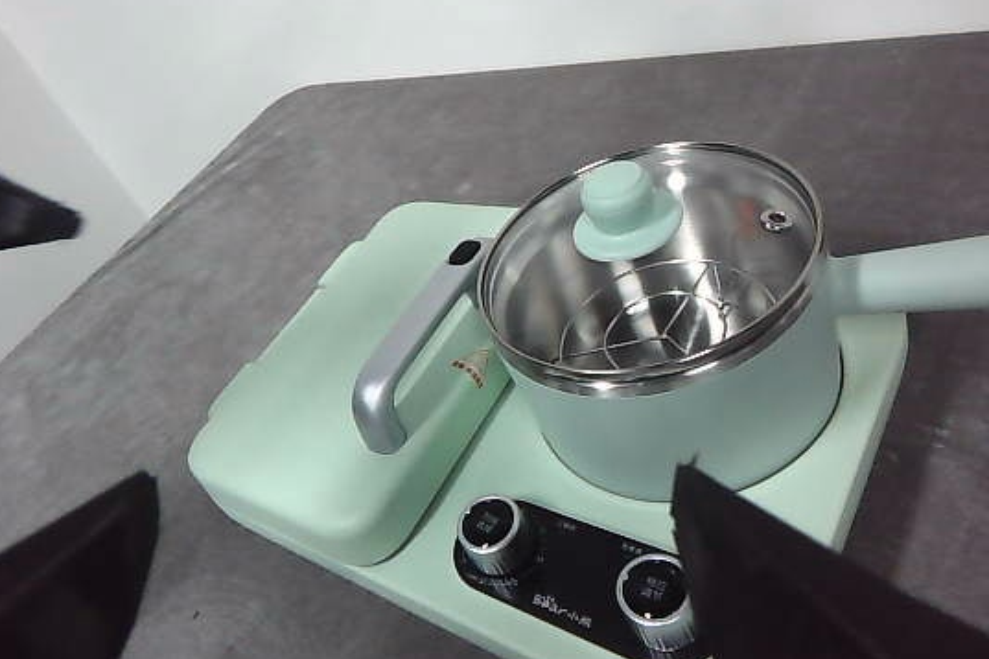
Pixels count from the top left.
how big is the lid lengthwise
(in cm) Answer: Around 15.1 cm
